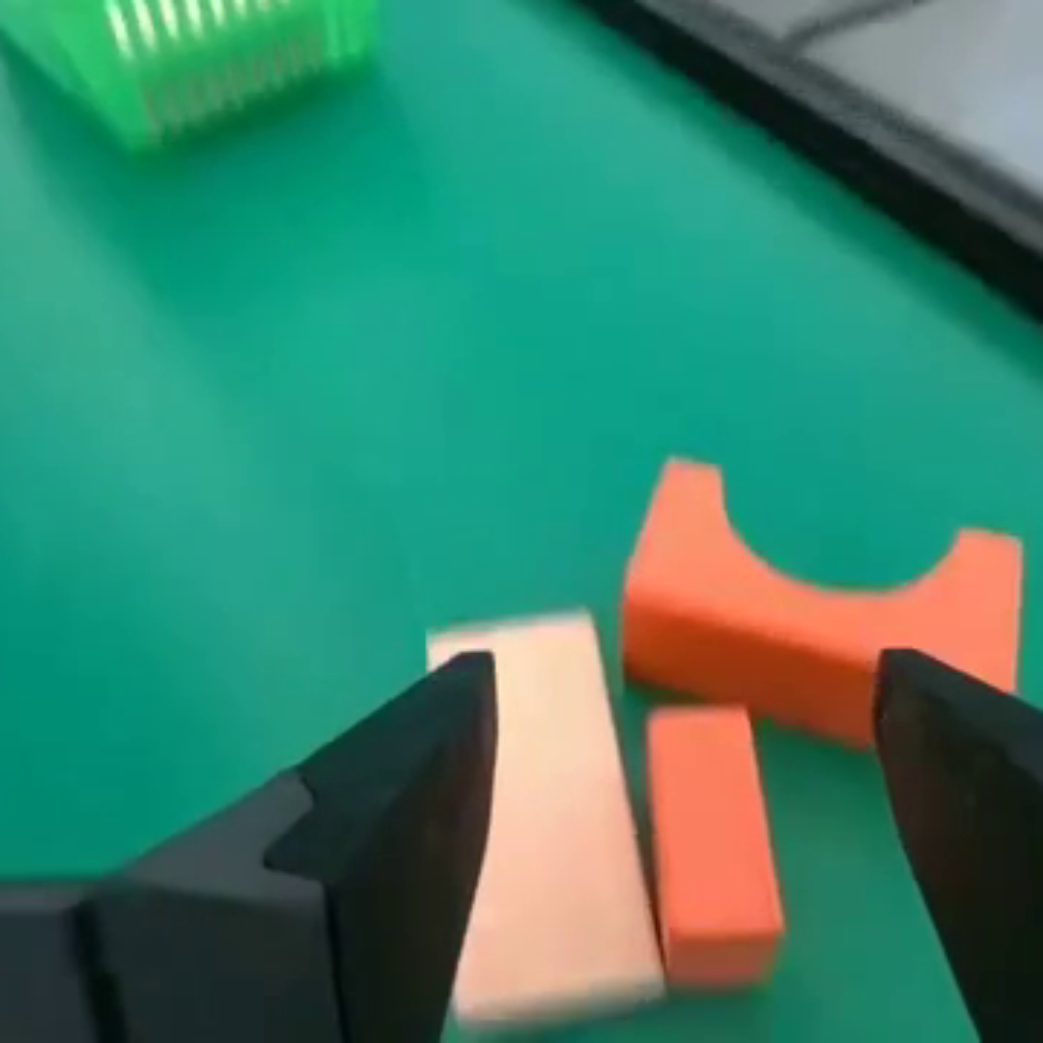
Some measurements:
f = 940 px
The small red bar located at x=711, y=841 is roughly 16 millimetres across.
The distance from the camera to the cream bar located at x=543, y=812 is 144 millimetres.
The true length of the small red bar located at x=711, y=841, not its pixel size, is 40 millimetres.
